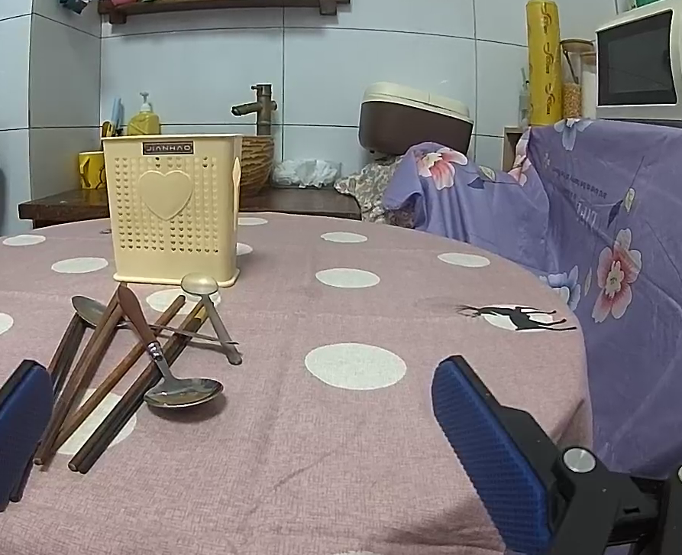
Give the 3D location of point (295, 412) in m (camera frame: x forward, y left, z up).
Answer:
(0.266, 0.024, -0.079)

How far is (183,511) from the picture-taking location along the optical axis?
179mm

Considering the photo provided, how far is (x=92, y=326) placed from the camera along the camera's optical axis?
34.5 centimetres

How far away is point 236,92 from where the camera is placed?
1.283 m

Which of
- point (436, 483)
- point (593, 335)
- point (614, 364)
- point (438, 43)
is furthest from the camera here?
point (438, 43)

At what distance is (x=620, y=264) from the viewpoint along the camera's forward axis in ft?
2.340

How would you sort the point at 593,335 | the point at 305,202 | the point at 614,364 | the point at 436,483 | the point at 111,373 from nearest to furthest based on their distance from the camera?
the point at 436,483 → the point at 111,373 → the point at 614,364 → the point at 593,335 → the point at 305,202

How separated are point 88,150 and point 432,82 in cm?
106.2

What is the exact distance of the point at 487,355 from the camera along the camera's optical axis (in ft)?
1.146

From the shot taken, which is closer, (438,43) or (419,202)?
(419,202)

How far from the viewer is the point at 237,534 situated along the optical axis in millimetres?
170

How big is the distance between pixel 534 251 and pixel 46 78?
124.8 centimetres

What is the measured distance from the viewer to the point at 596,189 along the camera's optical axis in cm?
84.1

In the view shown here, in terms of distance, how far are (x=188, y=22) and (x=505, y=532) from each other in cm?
147.1

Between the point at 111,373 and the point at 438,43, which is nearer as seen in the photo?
the point at 111,373

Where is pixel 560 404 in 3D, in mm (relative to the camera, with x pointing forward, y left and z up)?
(280, -148, -85)

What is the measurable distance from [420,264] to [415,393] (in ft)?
0.999

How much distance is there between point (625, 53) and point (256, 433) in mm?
1064

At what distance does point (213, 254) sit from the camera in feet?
1.505

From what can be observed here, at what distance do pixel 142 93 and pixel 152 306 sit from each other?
1.057 metres

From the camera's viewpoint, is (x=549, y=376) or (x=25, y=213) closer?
(x=549, y=376)

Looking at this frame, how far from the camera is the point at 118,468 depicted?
0.646 feet

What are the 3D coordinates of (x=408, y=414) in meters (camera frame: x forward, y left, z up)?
(0.271, -0.042, -0.081)
